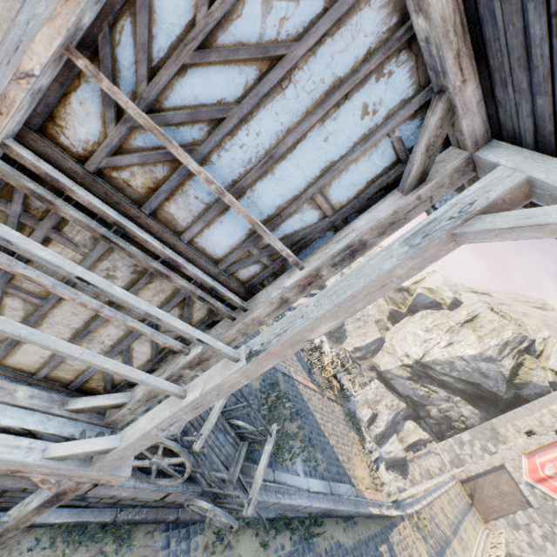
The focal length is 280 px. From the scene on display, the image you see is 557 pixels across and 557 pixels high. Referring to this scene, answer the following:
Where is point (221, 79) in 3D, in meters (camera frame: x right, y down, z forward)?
(-0.44, -1.54, 2.15)

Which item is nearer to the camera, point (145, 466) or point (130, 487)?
point (130, 487)

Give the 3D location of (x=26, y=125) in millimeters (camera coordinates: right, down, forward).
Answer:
(-1884, -1142, 2082)

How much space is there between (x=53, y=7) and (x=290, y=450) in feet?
32.7

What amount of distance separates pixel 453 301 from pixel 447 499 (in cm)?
2220

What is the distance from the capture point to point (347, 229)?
9.86 feet

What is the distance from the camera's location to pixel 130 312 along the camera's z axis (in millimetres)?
3402

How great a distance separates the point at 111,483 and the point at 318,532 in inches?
317

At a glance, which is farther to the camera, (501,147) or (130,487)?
(130,487)

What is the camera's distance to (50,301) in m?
3.06

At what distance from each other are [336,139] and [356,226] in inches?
34.2

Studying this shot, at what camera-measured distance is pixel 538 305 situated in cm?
7756

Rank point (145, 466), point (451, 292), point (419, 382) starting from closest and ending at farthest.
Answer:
point (145, 466) < point (419, 382) < point (451, 292)

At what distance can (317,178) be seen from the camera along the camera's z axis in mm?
2787

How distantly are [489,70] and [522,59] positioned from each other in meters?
0.31

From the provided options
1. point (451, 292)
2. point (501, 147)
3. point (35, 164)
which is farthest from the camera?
point (451, 292)

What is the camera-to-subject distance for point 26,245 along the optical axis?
1819mm

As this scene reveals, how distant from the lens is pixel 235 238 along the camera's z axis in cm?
303

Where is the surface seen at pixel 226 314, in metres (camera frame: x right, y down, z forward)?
(-0.62, 0.43, 3.33)

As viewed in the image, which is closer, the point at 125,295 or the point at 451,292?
the point at 125,295

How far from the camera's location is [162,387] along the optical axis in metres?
3.00

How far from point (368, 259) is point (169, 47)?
2.26 meters

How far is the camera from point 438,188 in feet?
8.76
